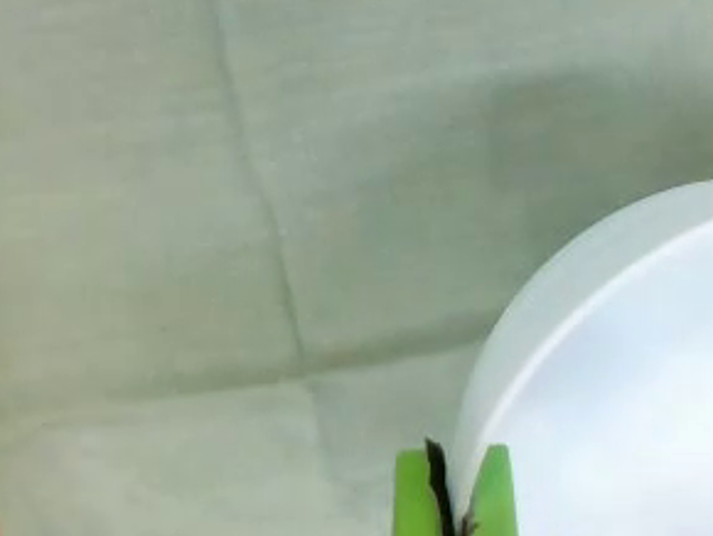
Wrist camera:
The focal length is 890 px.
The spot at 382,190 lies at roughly 7.5 inches from the camera.
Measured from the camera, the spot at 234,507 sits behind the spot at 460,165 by 1.2 inches.
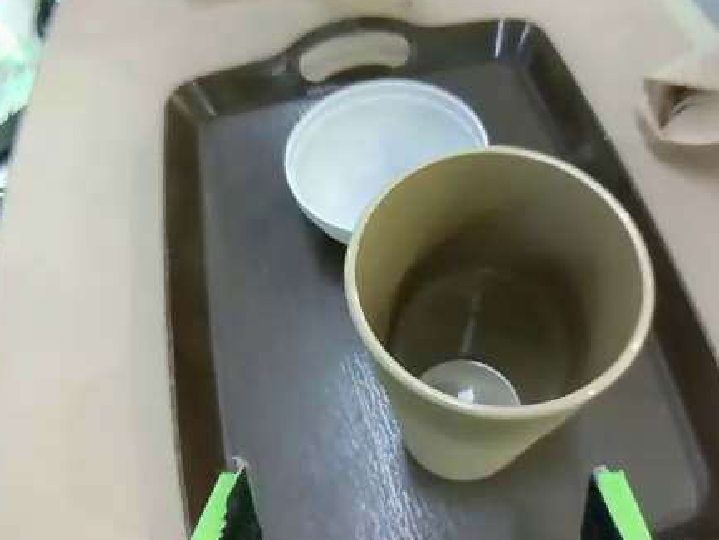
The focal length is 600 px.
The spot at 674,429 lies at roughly 11.1 inches from the camera.
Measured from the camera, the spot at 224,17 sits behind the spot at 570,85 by 4.5 inches.
